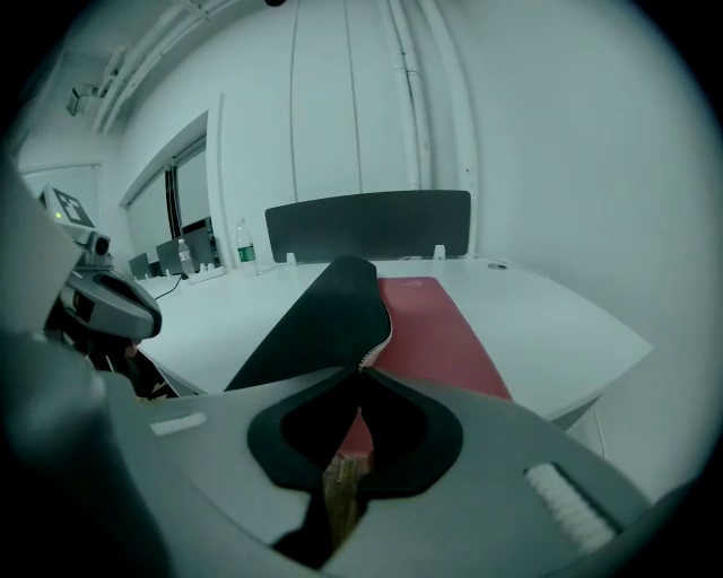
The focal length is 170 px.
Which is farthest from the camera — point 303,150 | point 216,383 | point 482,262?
point 303,150

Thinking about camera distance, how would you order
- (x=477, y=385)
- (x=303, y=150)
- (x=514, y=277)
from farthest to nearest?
(x=303, y=150)
(x=514, y=277)
(x=477, y=385)

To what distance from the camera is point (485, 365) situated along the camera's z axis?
0.156 meters

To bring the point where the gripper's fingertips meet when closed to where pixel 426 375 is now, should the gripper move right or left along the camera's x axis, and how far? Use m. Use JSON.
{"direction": "right", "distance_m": 0.075}

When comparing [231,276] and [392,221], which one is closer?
[392,221]

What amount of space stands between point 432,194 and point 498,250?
38.6 cm

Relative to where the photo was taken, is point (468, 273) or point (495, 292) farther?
point (468, 273)

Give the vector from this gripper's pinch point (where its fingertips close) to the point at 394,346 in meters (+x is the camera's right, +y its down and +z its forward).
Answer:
(0.049, 0.027, 0.103)

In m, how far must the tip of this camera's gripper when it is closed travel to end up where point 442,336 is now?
0.160

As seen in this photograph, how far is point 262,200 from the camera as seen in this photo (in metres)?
0.708

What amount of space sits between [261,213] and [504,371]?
0.985 meters

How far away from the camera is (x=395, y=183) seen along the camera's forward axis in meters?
0.632

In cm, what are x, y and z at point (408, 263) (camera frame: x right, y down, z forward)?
(16.1, -7.2, 58.5)

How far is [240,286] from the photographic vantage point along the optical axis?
1.650 feet

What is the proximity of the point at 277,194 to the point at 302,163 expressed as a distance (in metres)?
0.185

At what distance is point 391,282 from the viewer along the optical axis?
1.371 ft

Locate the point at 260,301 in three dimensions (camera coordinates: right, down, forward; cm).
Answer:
(-24.8, 4.3, 37.6)

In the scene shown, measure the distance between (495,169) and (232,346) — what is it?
96.2cm

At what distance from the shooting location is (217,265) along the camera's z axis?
2.579 ft

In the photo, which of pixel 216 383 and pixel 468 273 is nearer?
pixel 216 383

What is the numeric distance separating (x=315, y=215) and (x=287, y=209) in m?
0.122

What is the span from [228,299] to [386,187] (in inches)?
27.17

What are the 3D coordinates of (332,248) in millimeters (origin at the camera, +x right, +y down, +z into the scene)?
(-115, -136, 643)

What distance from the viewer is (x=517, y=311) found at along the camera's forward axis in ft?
0.796

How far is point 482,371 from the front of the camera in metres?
0.148

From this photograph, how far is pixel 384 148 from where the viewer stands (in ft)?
1.909

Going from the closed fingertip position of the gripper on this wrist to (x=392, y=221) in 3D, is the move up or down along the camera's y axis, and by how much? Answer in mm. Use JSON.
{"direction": "up", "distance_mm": 271}
